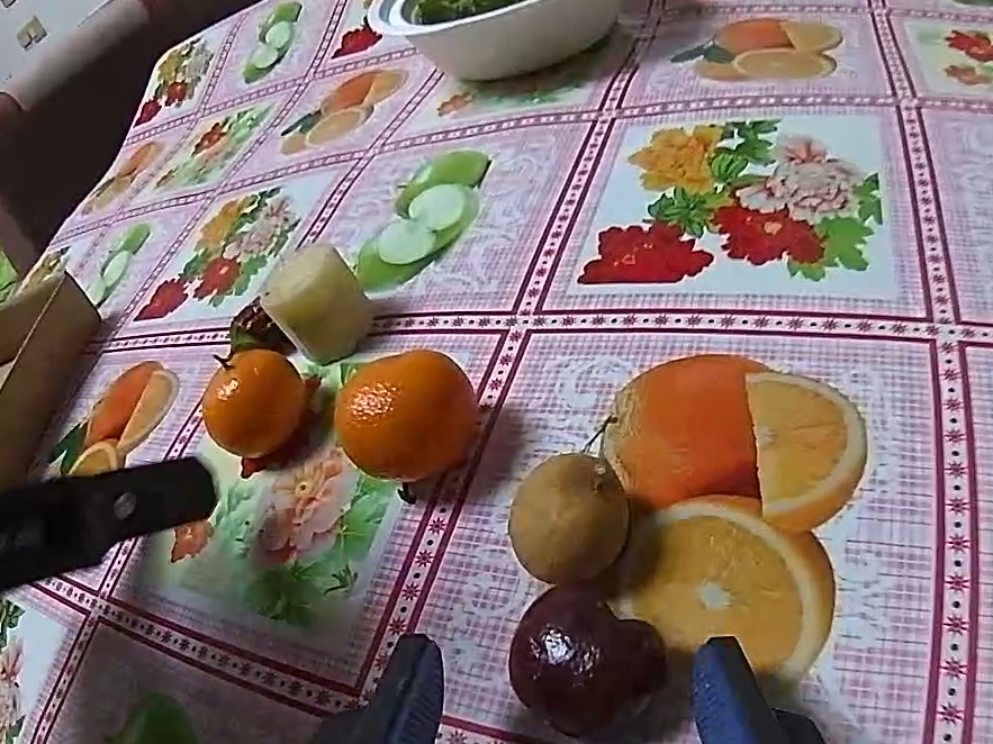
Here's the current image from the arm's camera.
(1) If the box drawn around the orange seen at column 404, row 418 is expanded until it covers the brown fruit seen at column 572, row 515 too, which vertical edge of the box stays where it was, the right or left one?
Solution: Left
(2) Suppose a toss meant for the brown fruit seen at column 572, row 515 hit the orange seen at column 404, row 418 instead. Did it go wide to the left or right of the target, as seen by the camera?
Solution: Left
